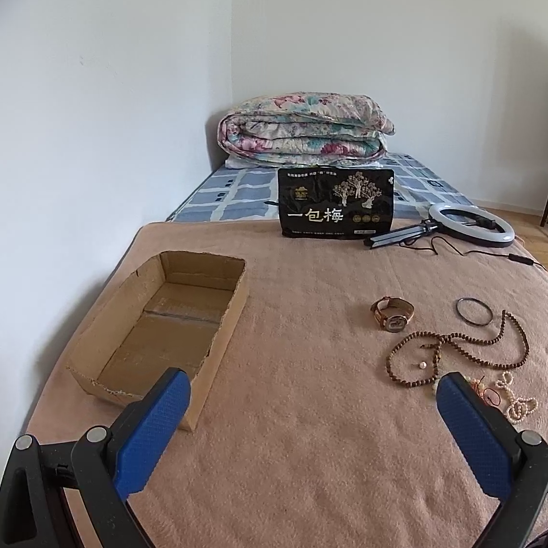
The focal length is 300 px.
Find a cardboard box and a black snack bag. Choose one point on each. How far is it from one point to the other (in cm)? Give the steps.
Cardboard box: at (176, 312), depth ≈ 41.7 cm
Black snack bag: at (321, 201), depth ≈ 58.7 cm
Offset across the image ≈ 30.8 cm
Depth offset = 58.7 − 41.7 = 17.0 cm
Straight-line distance = √(offset across the image² + depth offset²) = √(30.8² + 17.0²) = 35.2 cm
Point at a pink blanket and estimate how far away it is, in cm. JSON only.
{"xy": [321, 472], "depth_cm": 25.1}
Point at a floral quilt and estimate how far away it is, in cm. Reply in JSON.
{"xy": [294, 129], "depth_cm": 111.0}
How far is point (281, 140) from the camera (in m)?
1.13
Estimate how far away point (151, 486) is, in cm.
22.2
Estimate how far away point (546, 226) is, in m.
1.64
